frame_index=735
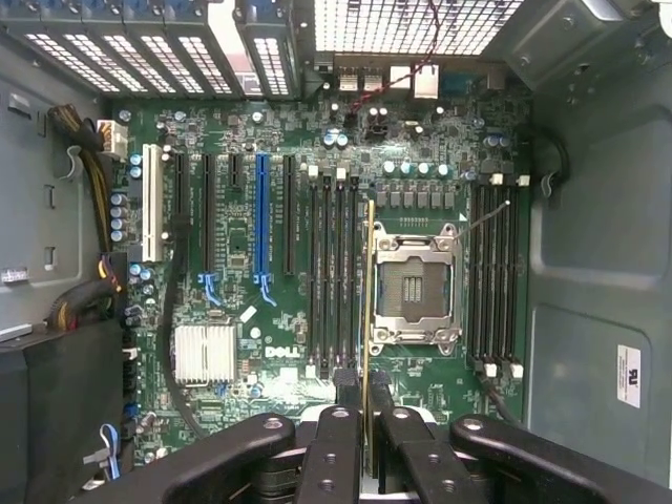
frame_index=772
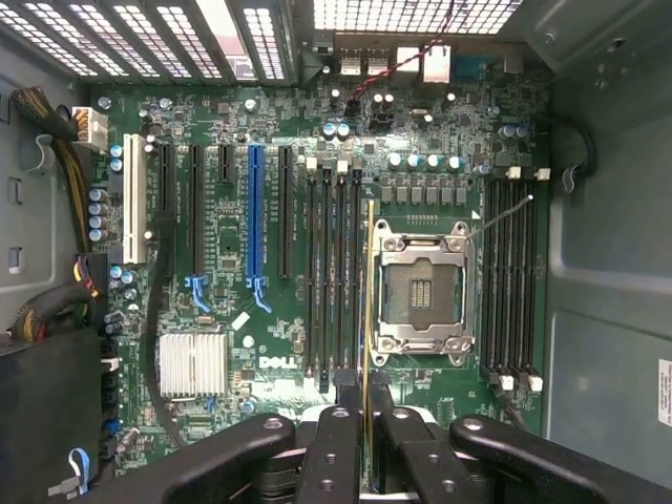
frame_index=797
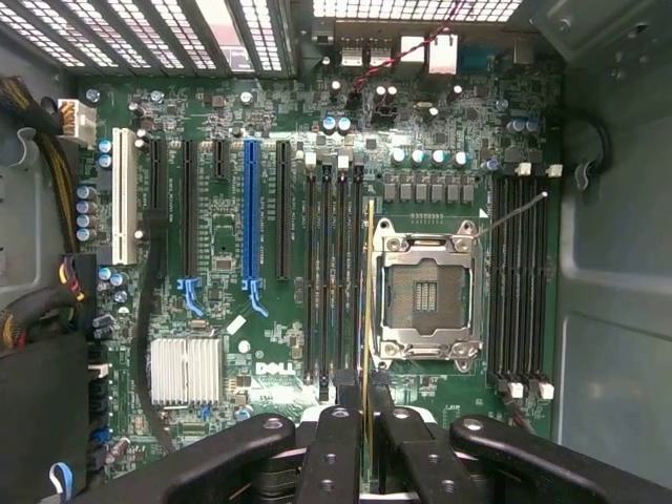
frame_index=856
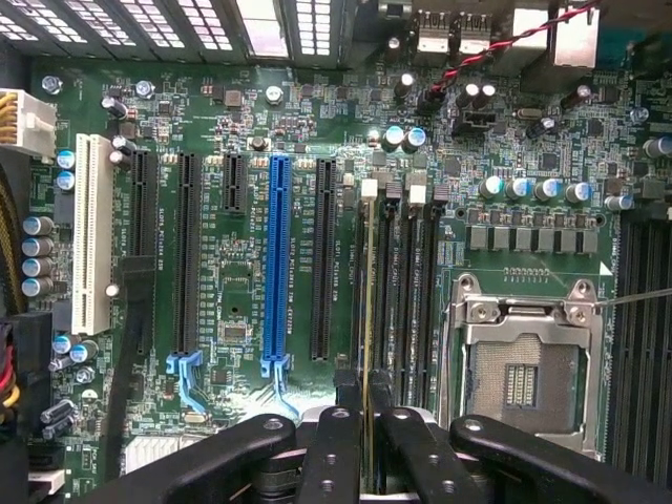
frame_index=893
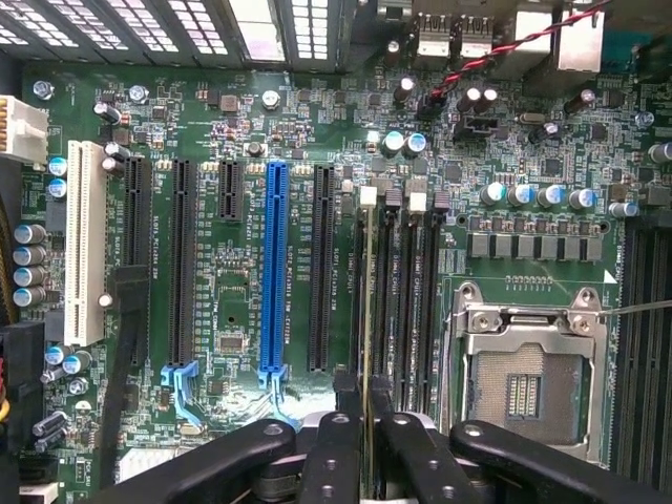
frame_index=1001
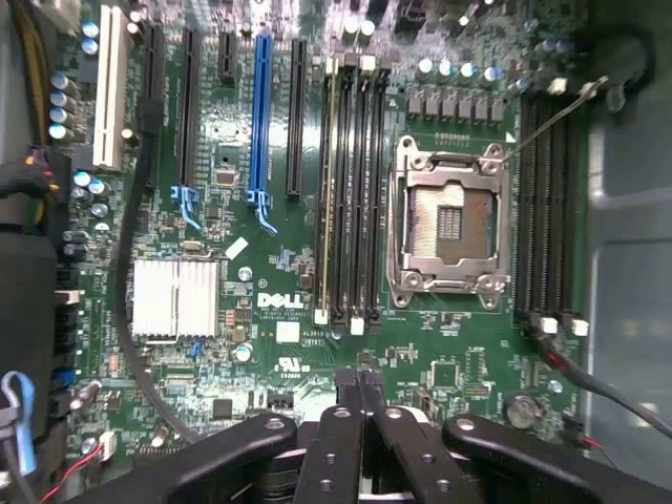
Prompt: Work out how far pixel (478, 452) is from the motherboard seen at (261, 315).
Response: 0.165 m.

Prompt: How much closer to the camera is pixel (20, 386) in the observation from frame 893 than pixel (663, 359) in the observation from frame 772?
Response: 0.028 m.

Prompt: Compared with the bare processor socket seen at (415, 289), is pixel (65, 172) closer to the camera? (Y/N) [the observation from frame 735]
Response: Y.

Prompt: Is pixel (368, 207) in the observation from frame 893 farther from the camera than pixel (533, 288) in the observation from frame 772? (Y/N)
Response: N.

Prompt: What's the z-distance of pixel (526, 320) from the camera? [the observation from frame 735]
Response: 0.324 m.

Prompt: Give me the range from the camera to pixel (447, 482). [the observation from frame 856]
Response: 0.077 m.

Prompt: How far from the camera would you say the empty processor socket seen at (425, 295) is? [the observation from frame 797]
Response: 0.278 m.

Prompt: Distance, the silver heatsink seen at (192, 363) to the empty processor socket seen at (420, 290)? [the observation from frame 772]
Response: 0.166 m.

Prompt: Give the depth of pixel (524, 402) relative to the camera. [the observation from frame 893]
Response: 0.190 m.

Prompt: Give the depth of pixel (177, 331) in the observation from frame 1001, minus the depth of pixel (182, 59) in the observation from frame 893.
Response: 0.050 m.

